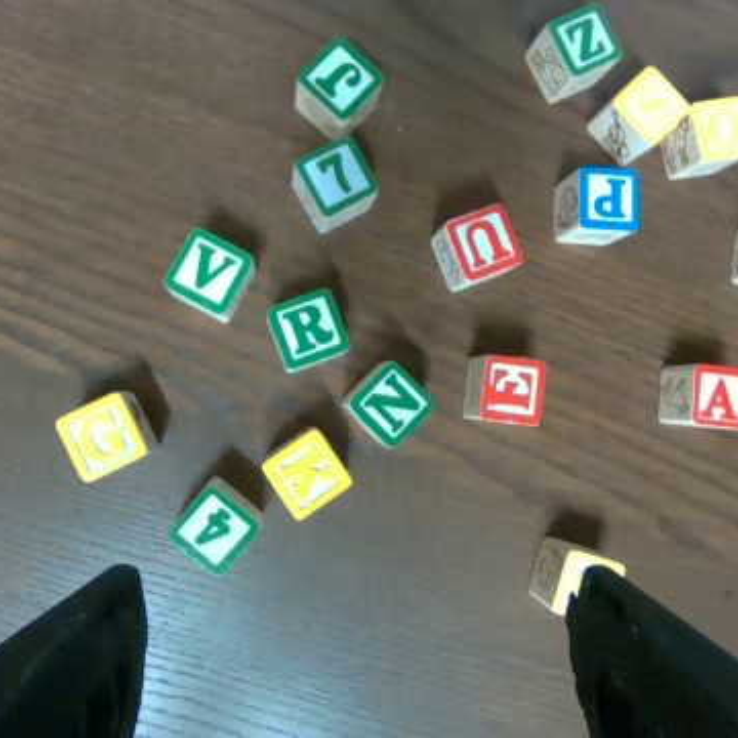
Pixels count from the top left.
Input: If the camera pans right, will the yellow cube seen at [105, 431] drift toward the middle of the frame?
Output: no
Input: Sorting the yellow cube seen at [105, 431] and the yellow block seen at [650, 103] by pixel row counted from the top, smallest first, which ends up first in the list: the yellow cube seen at [105, 431] or the yellow block seen at [650, 103]?
Output: the yellow block
Input: If image x increased to the left instead, would the x of the yellow cube seen at [105, 431] minus the x of the yellow block seen at [650, 103] be negative or positive?
Output: positive
